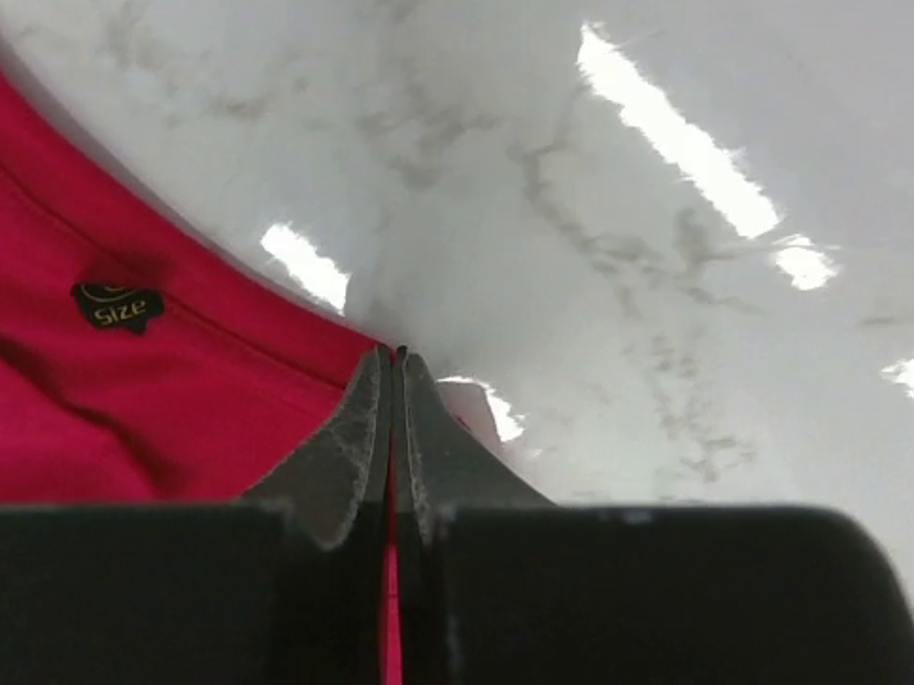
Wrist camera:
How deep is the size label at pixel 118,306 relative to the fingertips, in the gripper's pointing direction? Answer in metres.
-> 0.010 metres
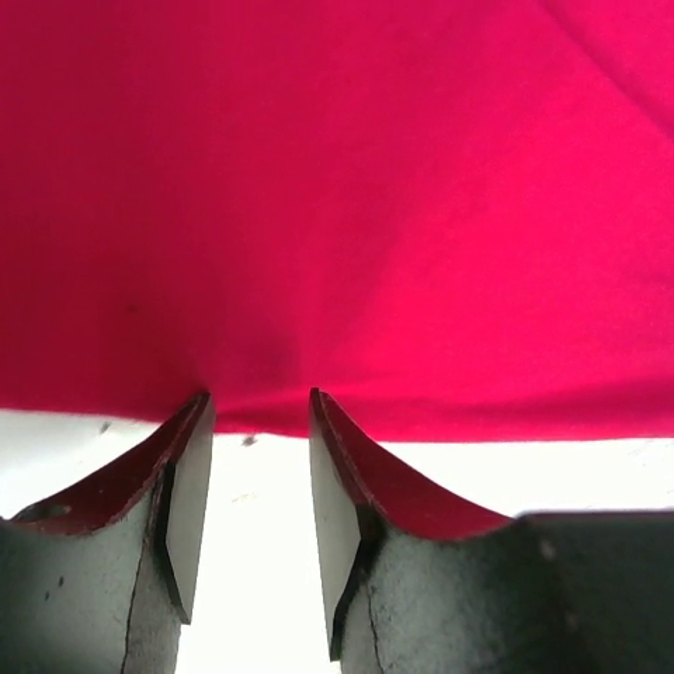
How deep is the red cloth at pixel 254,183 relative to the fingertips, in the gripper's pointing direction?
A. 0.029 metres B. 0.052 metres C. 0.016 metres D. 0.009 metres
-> A. 0.029 metres
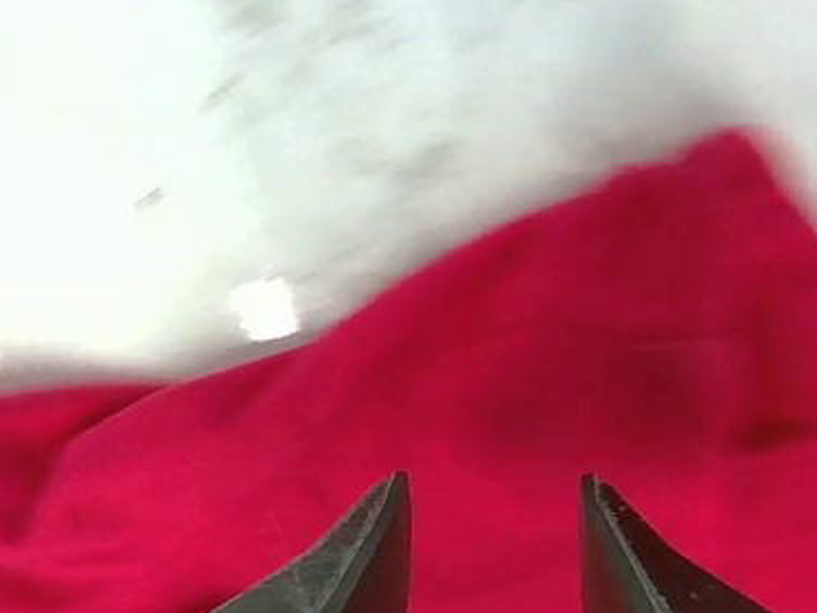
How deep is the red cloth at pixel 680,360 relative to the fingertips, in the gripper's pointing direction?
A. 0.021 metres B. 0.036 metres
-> B. 0.036 metres
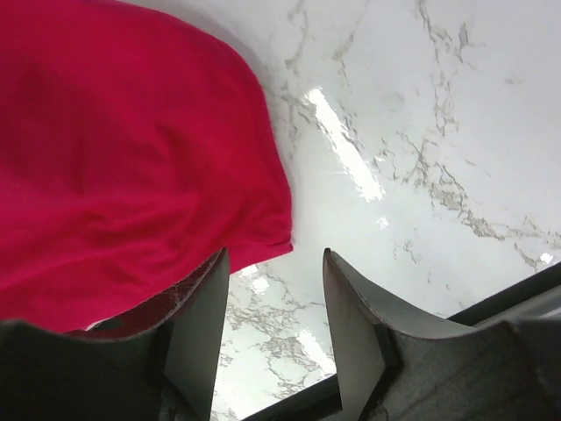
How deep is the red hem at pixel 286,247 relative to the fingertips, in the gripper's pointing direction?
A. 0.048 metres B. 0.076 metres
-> A. 0.048 metres
